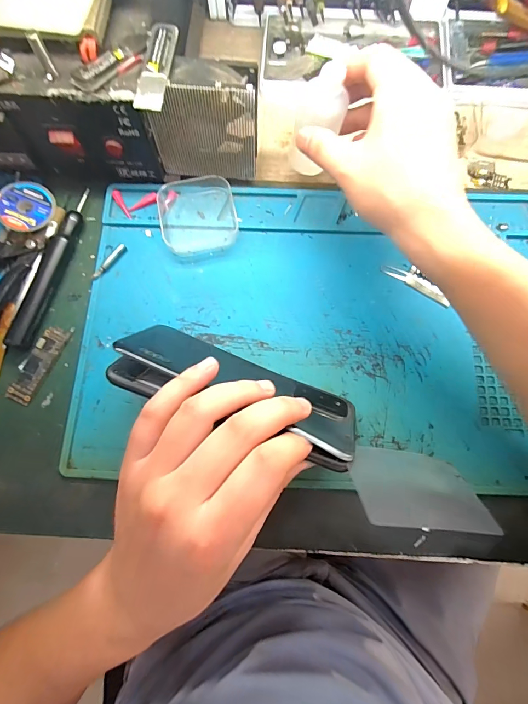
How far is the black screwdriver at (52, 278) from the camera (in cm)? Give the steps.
Opposite edges: (85, 190), (15, 349)
Actual size across the view ~ 14.3 cm
Apparent size = sqrt((85 - 15)**2 + (349 - 190)**2) = 174 px
Focal length ~ 360 px
Depth = focal length * actual size / apparent size = 360 * 14.3 / 174 = 29.6 cm
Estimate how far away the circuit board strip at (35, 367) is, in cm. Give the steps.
Opposite edges: (60, 328), (13, 401)
Actual size across the view ~ 6.9 cm
Apparent size = sqrt((60 - 13)**2 + (401 - 328)**2) = 87 px
Depth = focal length * actual size / apparent size = 360 * 6.9 / 87 = 28.6 cm
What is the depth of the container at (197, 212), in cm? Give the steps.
Opposite edges: (197, 178), (197, 257)
Actual size across the view ~ 6.8 cm
Apparent size = 257 - 178 = 79 px
Depth = focal length * actual size / apparent size = 360 * 6.8 / 79 = 31.0 cm
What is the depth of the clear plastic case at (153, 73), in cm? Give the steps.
Opposite edges: (166, 23), (145, 110)
Actual size across the view ~ 6.0 cm
Apparent size = sqrt((166 - 145)**2 + (110 - 23)**2) = 89 px
Depth = focal length * actual size / apparent size = 360 * 6.0 / 89 = 24.3 cm
